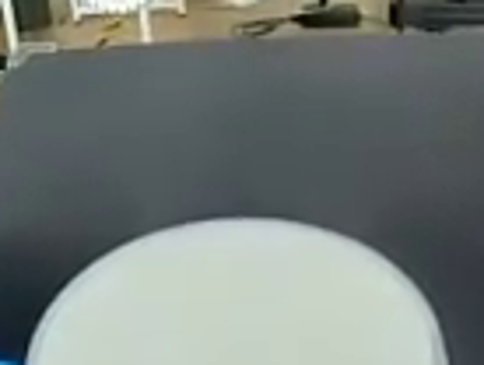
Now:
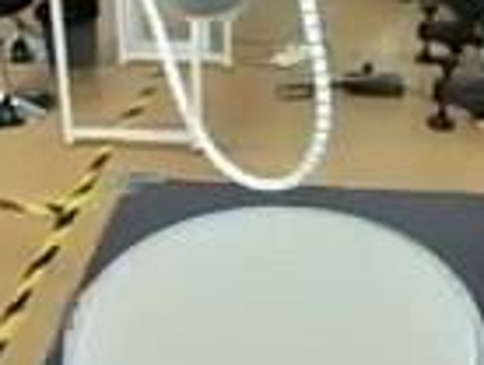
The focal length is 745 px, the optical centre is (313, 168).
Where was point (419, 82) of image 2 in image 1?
[375, 10]
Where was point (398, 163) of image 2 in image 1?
hidden
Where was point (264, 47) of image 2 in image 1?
out of view
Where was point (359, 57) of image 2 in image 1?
out of view
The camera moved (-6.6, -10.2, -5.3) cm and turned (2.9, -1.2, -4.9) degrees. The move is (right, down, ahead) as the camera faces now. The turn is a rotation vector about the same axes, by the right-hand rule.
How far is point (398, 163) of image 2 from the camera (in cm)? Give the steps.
Match in image 1: hidden, so can't triangulate
Depth ~ 237.1 cm
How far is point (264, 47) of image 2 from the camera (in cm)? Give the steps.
Match in image 1: out of view, so can't triangulate
Depth ~ 314.0 cm
